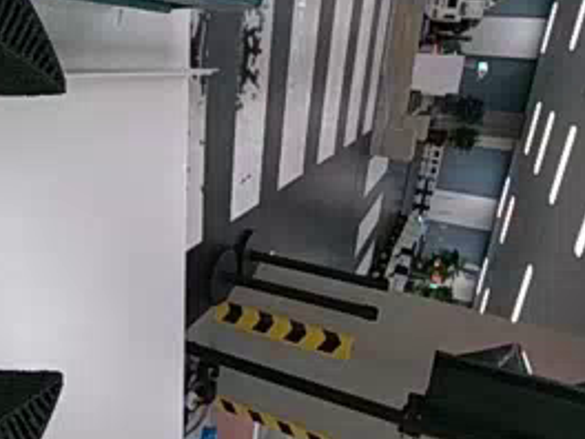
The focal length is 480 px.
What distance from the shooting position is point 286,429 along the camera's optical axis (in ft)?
9.124

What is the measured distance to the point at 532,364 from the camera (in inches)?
101.81

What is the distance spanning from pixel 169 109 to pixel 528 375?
5.038 ft

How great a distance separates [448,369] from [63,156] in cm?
156.0

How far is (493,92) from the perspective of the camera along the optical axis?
14.190 meters

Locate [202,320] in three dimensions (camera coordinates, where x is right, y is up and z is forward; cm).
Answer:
(-50.5, -56.4, 263.6)

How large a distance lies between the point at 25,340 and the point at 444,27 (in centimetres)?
1029.7

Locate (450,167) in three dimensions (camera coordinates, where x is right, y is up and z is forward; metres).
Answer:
(4.726, 1.567, 15.108)

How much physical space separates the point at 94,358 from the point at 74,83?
1.035ft

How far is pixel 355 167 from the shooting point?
595.3 cm

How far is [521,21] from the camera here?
13519mm

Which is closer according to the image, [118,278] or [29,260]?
[29,260]

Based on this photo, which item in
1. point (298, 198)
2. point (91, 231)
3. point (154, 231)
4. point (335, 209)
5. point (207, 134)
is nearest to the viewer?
point (91, 231)

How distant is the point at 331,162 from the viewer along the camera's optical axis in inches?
184.30

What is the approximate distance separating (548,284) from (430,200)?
338.58 inches

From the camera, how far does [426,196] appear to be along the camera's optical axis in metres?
15.533

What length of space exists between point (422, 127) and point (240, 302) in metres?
6.175

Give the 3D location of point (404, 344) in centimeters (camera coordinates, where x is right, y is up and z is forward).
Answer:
(59.1, -67.4, 262.9)

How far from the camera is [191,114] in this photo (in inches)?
82.65

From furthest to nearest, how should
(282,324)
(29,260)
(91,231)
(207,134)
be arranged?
(282,324) → (207,134) → (91,231) → (29,260)

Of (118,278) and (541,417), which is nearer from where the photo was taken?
(118,278)

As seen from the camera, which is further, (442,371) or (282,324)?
(282,324)

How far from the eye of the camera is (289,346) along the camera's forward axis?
2.641m
